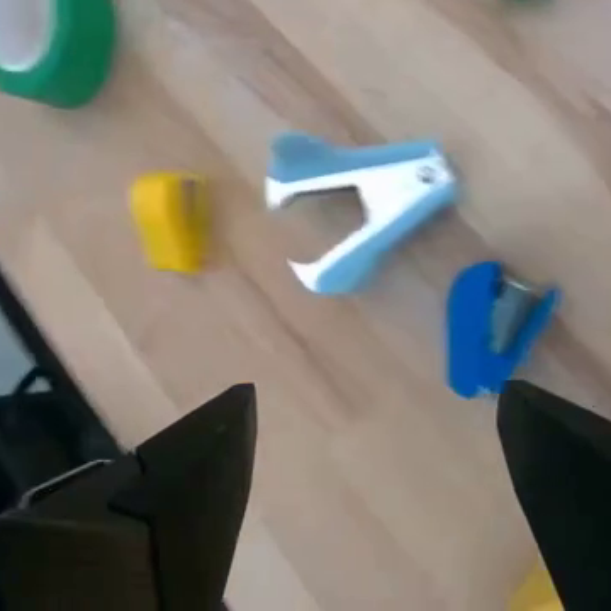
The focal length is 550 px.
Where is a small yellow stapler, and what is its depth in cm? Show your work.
Pixel: (170, 218)
Edges: (170, 172), (170, 270)
Size in pixels = 270 - 172 = 98 px
Actual size ≈ 3.7 cm
Distance = focal length × actual size / size in pixels = 550 × 3.7 / 98 = 20.8 cm
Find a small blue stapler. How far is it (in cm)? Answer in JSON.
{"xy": [494, 323], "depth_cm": 15.5}
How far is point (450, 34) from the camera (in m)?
0.167
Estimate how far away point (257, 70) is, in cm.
20.0
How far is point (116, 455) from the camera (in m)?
0.259
